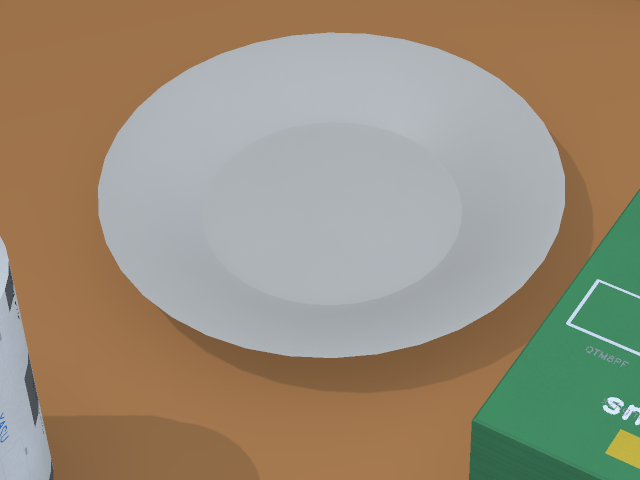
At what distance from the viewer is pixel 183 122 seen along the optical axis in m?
0.722

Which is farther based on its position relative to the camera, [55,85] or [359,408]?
[55,85]

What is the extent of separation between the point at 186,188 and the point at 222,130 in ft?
0.110

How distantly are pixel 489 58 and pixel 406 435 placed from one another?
0.657 ft

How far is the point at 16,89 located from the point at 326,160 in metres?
0.137

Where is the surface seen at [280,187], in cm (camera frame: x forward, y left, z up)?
(70.8, 1.5, 2.0)

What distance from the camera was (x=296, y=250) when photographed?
0.684 meters

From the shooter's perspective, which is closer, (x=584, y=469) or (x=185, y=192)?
(x=584, y=469)

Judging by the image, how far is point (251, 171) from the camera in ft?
2.345

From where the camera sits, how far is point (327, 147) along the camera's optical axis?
72.3 cm

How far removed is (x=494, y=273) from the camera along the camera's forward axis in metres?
0.659

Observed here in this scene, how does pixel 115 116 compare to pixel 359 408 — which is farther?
pixel 115 116

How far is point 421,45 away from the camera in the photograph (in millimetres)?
742

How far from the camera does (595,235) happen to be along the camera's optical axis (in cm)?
69.1

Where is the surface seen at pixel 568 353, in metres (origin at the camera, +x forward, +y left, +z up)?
(0.562, -0.075, -0.034)

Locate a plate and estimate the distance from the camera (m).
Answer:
[331,195], 0.704 m

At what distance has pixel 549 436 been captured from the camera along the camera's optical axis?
1.771 ft

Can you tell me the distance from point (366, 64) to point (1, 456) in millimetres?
252
